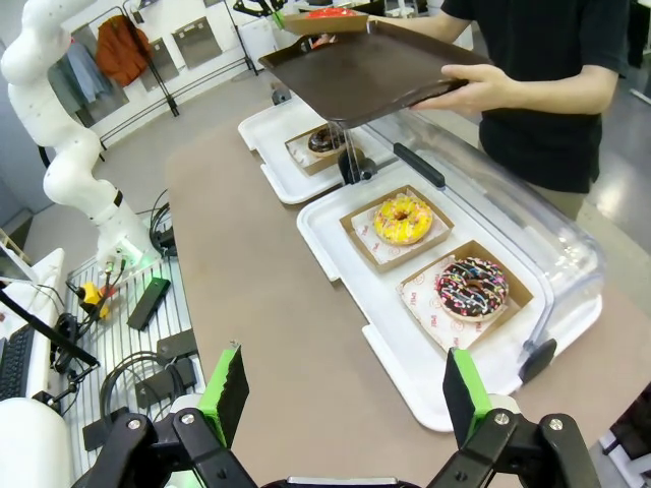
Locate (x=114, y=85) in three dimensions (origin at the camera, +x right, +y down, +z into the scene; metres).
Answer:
(-2.313, -1.804, 3.278)

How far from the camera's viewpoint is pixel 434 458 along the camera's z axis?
14.57 inches

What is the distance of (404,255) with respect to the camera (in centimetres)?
54.2

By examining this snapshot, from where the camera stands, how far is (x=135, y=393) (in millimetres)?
681

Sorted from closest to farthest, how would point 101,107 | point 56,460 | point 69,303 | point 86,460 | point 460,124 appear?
point 56,460 → point 86,460 → point 69,303 → point 460,124 → point 101,107

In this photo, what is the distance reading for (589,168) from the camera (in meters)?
0.599

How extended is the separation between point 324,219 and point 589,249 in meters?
0.437

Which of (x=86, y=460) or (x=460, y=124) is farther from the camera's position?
(x=460, y=124)

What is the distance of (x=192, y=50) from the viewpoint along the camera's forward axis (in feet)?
11.336

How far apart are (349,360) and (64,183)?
2.449 ft

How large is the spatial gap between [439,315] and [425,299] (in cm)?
3.1

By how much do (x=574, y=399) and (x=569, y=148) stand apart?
0.457 metres

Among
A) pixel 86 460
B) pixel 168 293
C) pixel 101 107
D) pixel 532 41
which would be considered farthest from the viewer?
pixel 101 107

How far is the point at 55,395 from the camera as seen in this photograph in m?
0.749

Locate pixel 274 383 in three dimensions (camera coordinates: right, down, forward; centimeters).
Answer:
(-7.4, 18.4, 48.9)

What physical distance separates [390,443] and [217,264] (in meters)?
0.443

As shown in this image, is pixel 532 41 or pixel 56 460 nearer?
pixel 56 460

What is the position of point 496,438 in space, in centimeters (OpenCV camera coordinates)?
(4.4, 4.9, 8.1)

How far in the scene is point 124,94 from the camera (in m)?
3.390

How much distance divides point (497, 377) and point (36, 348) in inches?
43.04

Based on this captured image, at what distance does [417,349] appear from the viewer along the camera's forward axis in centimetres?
46.0

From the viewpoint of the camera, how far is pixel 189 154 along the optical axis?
1.008 metres

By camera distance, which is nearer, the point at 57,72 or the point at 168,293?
the point at 168,293
